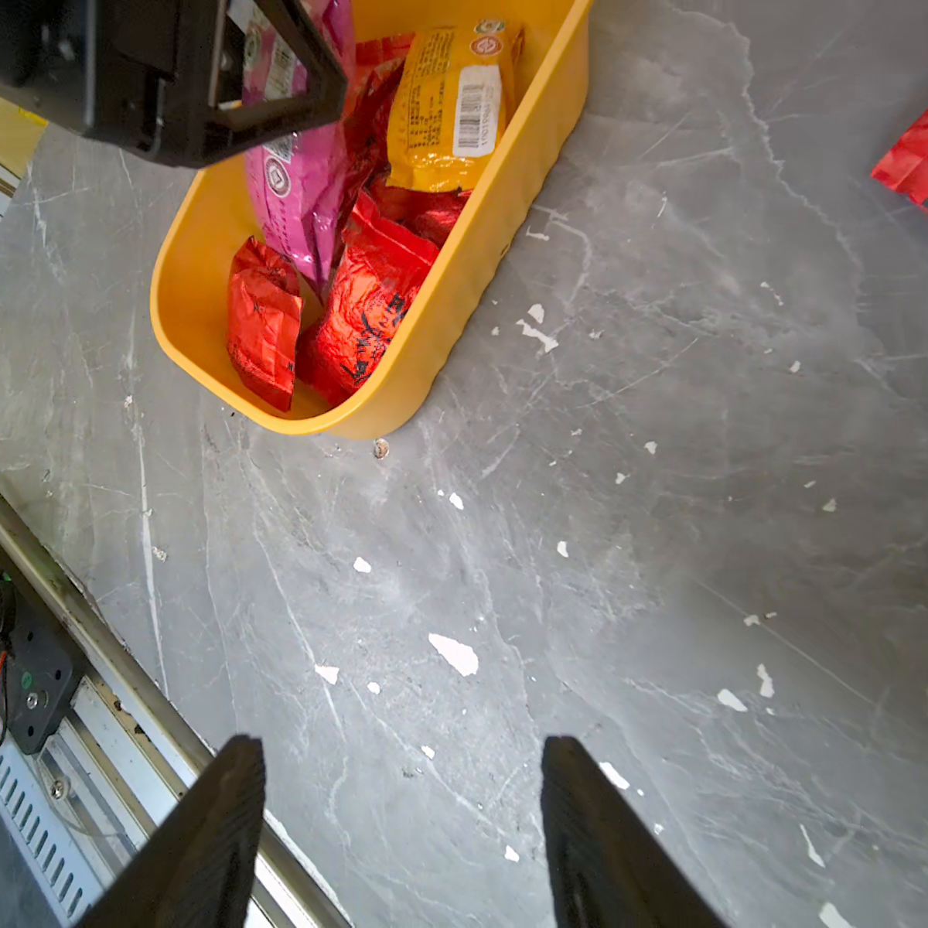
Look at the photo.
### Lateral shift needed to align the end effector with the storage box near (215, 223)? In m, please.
0.102 left

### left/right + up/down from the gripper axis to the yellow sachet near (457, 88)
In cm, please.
2.7 right, 12.6 up

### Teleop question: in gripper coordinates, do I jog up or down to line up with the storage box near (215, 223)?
up

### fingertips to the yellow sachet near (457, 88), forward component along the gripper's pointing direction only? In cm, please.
21.8

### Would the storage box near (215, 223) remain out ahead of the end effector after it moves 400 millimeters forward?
No.

